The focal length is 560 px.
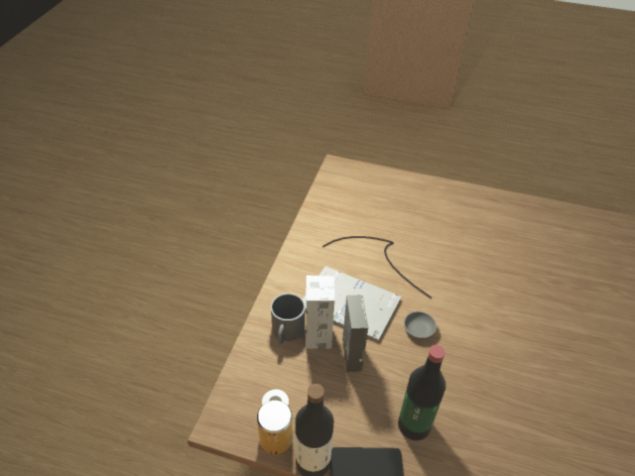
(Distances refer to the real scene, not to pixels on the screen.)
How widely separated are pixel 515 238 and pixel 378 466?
2.808 ft

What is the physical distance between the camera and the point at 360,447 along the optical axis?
1.229 meters

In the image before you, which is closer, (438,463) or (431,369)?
(431,369)

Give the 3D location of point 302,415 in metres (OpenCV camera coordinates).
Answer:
(-0.029, 0.336, 1.056)

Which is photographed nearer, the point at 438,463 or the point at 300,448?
the point at 300,448

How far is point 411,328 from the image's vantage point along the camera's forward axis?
4.795 feet

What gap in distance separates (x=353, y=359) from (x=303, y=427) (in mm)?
307

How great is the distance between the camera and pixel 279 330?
1.364 meters

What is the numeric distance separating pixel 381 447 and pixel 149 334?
135.7 centimetres

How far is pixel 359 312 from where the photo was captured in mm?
1272

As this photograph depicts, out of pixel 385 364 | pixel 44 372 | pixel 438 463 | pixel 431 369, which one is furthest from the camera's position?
pixel 44 372

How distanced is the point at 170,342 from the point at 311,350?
105.5cm

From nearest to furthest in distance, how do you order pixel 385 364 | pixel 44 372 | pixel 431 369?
1. pixel 431 369
2. pixel 385 364
3. pixel 44 372

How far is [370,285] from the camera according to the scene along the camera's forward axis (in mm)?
1550

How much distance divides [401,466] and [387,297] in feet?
1.515

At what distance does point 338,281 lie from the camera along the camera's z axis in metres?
1.558

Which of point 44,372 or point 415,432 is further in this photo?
point 44,372

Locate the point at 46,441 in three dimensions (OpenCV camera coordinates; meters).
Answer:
(-0.962, 0.723, 1.975)

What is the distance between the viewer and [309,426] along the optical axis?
104.5 centimetres

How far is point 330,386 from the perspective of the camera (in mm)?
1342

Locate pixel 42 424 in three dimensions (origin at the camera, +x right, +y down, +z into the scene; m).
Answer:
(-0.998, 0.678, 2.018)

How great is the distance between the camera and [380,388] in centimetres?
134.2

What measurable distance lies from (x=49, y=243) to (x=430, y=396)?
2173 millimetres
